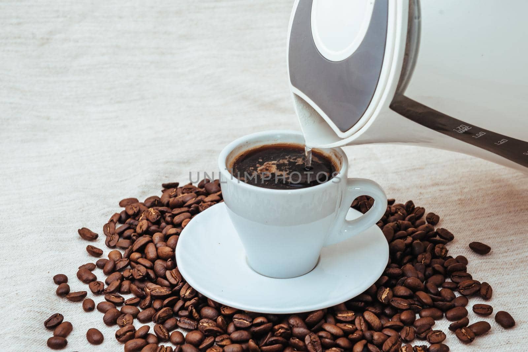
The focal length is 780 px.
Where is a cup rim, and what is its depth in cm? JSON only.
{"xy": [269, 134], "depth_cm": 51.8}
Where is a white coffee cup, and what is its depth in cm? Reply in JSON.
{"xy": [294, 211], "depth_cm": 45.8}
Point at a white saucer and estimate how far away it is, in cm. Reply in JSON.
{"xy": [264, 293], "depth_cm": 47.2}
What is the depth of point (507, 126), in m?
0.440
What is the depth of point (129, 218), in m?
0.580
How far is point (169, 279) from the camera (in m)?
0.497
